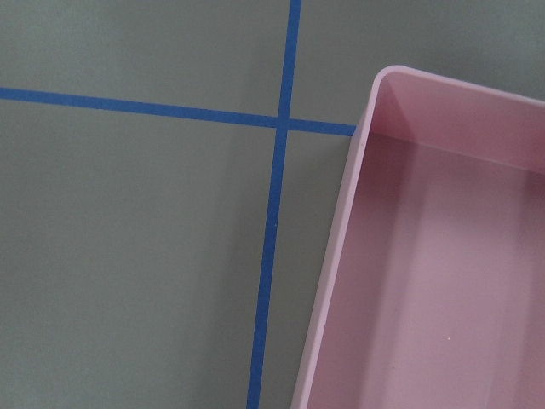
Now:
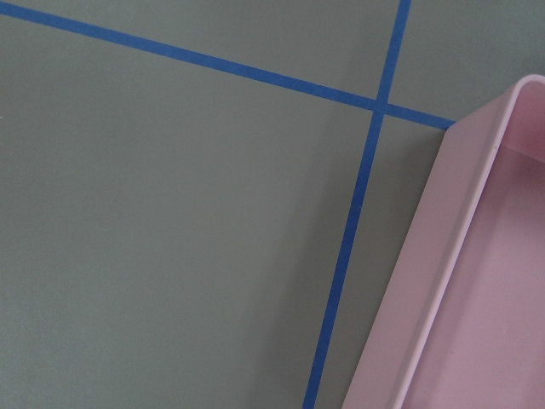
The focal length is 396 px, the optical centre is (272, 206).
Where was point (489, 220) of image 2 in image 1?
[411, 220]
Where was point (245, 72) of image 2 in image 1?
[144, 108]
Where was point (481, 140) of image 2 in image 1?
[359, 140]
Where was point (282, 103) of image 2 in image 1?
[184, 133]
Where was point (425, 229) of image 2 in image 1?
[332, 239]
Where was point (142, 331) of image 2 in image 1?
[67, 380]
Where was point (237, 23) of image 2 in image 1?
[132, 64]
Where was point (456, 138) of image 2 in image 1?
[354, 142]
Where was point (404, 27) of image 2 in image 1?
[296, 43]
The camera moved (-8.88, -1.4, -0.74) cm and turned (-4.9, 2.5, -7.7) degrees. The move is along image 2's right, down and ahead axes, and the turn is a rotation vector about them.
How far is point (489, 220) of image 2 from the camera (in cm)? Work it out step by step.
In image 1: (411, 220)
Lens distortion: small
With the camera's turn undone = (411, 220) rotated by (4.9, -2.5, 7.7) degrees = (391, 203)
Disparity in x = 391 - 489 = -98 px
Pixels from centre = 391 - 272 = 119 px
Depth = (focal length * move right - pixels from centre * move ahead) / disparity = (396 * (-8.88) - 119 * (-0.74)) / (-98) = (-3516.48 - (-88.06)) / (-98) = -3428.42 / (-98) = 35.0 cm
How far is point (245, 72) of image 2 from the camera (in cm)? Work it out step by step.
In image 1: (144, 108)
Lens distortion: small
With the camera's turn undone = (144, 108) rotated by (4.9, -2.5, 7.7) degrees = (138, 51)
Disparity in x = 138 - 245 = -107 px
Pixels from centre = 138 - 272 = -134 px
Depth = (focal length * move right - pixels from centre * move ahead) / disparity = (396 * (-8.88) - (-134) * (-0.74)) / (-107) = (-3516.48 - 99.16) / (-107) = -3615.64 / (-107) = 33.8 cm
